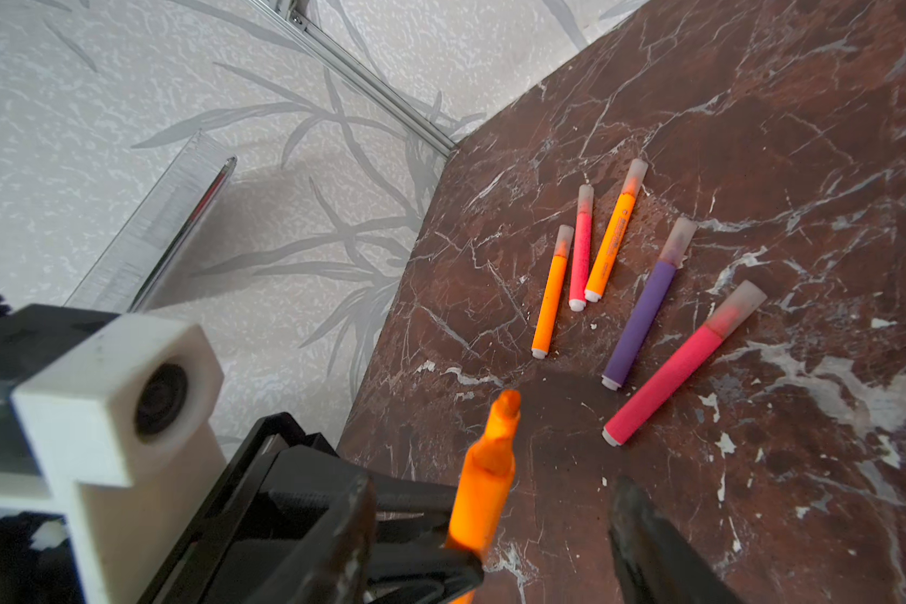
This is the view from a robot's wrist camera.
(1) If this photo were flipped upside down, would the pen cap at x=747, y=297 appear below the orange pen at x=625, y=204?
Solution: No.
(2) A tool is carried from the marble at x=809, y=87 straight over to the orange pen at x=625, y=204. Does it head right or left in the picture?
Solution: Left.
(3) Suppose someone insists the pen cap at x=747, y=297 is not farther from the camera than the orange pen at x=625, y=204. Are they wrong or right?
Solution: Right.
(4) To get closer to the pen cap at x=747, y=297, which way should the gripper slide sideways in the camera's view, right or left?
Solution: Right.
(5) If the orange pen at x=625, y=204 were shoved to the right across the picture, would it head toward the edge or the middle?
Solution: The edge.
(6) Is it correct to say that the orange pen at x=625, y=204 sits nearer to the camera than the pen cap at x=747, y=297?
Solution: No.
